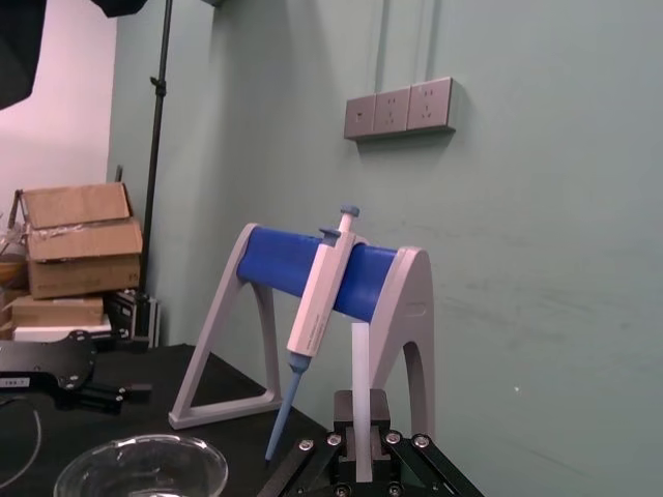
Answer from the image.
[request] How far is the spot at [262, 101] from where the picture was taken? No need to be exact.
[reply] 1.2 metres
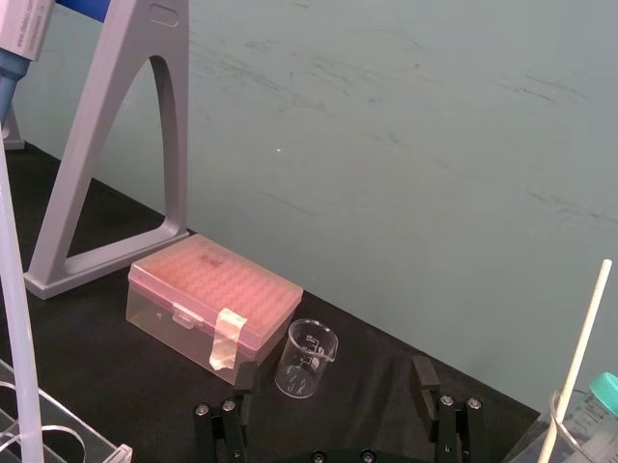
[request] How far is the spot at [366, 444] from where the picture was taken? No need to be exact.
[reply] 0.3 metres
